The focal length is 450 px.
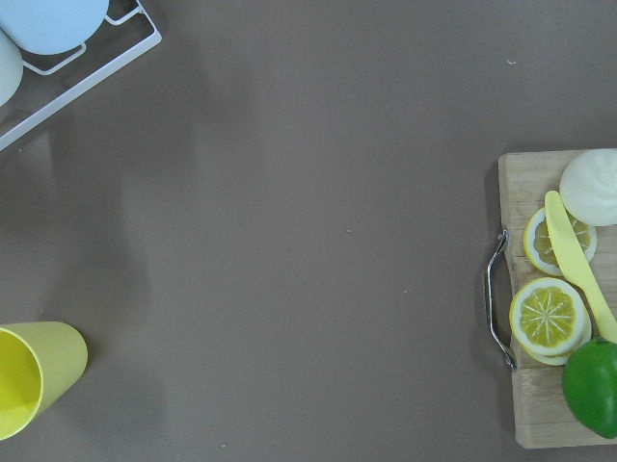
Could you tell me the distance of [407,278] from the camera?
373 millimetres

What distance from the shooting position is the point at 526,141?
0.378 meters

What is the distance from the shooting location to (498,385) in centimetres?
36.9

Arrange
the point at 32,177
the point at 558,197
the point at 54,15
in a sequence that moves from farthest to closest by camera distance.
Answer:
the point at 32,177
the point at 558,197
the point at 54,15

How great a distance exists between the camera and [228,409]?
36.8 cm

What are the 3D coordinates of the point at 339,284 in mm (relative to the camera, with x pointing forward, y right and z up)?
(372, 26, -42)

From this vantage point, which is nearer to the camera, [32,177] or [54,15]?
[54,15]

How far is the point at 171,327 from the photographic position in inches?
14.61

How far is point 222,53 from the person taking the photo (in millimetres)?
381

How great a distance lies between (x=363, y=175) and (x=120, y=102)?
0.706 ft

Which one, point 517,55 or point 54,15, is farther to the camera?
point 517,55

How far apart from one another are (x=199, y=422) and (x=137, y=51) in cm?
31.3

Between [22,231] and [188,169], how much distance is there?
148 mm

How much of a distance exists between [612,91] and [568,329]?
20.7cm

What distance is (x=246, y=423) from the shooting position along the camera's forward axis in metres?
0.368

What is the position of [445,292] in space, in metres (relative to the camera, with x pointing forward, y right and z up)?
(0.372, 0.114, -0.049)

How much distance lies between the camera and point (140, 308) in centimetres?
37.2

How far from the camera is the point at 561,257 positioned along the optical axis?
34.9cm

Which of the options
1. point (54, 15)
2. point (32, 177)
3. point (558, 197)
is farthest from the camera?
point (32, 177)

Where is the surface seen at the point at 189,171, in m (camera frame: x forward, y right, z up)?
(0.377, -0.100, 0.052)

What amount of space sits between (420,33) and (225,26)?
6.56 inches

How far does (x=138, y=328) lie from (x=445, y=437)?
0.880 feet
